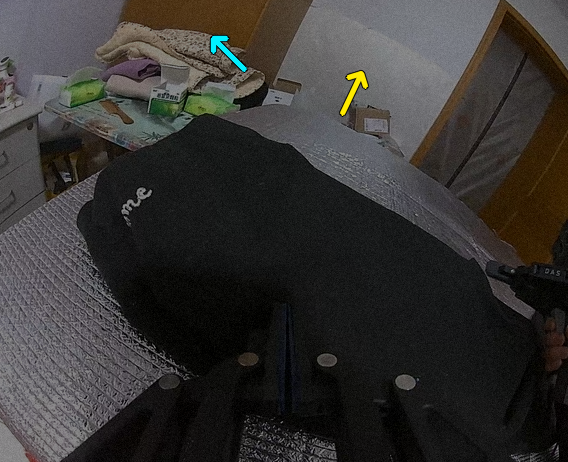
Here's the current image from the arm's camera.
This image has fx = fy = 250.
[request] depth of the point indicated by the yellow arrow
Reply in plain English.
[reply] Roughly 46.3 inches from the viewpoint.
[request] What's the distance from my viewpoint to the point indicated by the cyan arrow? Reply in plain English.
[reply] Its depth is about 22.9 inches.
